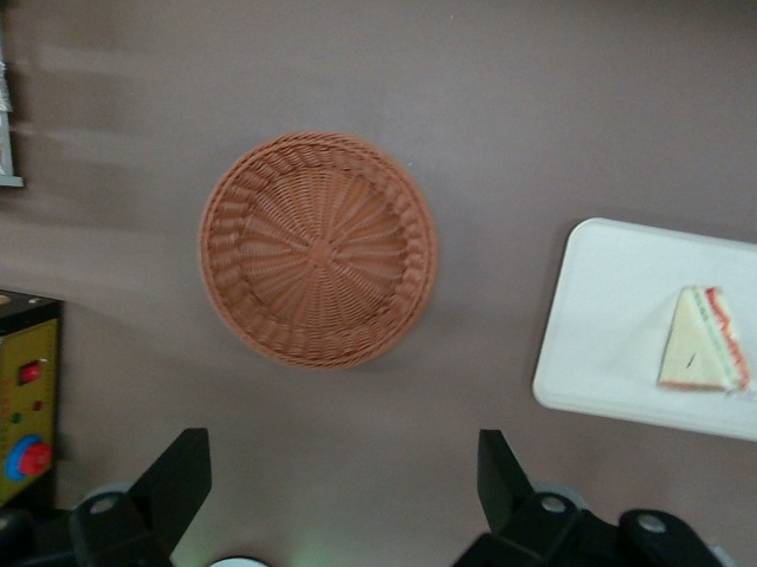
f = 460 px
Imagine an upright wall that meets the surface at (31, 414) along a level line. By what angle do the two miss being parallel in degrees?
about 2°
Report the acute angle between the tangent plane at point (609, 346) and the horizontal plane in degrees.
about 1°
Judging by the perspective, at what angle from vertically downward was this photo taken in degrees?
about 10°
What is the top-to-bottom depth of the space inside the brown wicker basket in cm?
about 4.8 centimeters
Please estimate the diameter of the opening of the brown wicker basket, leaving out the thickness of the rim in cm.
about 27.3 centimeters
